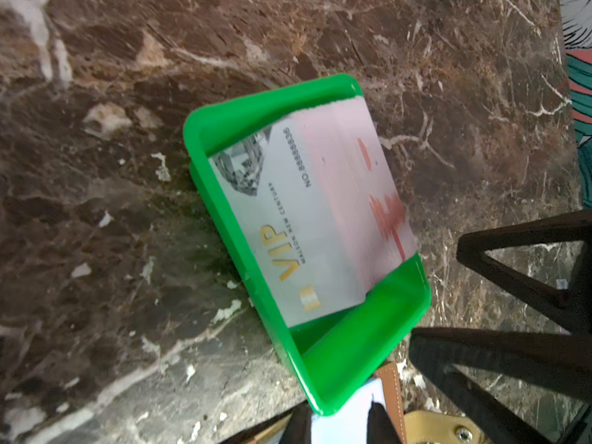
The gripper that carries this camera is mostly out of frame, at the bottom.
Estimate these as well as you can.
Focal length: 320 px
* **measured fingertip distance to the bright green plastic tray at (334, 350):** 81 millimeters
